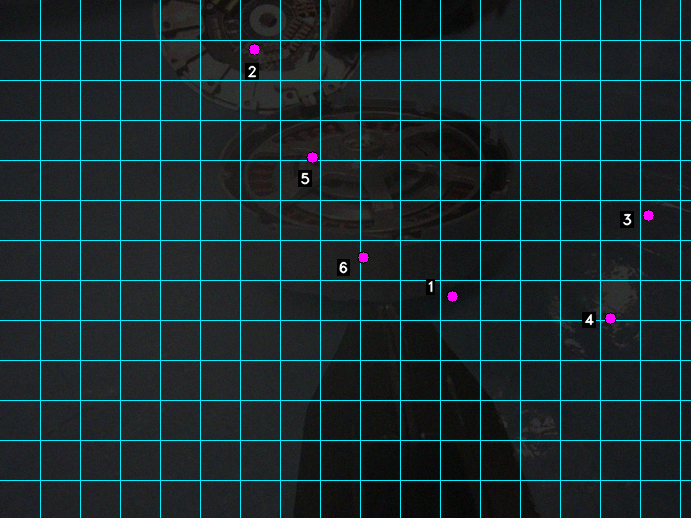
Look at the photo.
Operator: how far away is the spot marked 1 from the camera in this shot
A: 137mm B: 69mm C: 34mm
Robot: A
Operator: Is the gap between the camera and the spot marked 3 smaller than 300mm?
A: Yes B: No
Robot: A
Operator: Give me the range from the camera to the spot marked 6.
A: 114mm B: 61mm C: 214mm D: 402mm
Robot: A
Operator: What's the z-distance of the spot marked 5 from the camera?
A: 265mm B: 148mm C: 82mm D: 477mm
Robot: B
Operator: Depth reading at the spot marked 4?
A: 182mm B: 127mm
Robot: B
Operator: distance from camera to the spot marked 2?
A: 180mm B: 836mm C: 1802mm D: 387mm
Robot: A
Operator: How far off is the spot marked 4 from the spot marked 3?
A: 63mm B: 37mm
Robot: A
